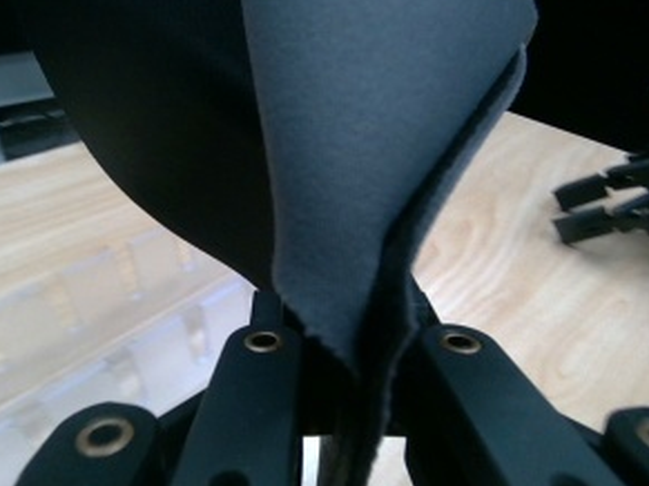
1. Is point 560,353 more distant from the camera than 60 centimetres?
No
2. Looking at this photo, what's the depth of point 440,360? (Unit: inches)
2.8 inches
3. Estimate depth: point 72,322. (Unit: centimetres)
27.5 centimetres
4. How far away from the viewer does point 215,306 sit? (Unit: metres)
0.227 metres
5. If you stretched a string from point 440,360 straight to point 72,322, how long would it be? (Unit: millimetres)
265 millimetres
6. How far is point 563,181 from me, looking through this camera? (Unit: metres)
0.509 metres
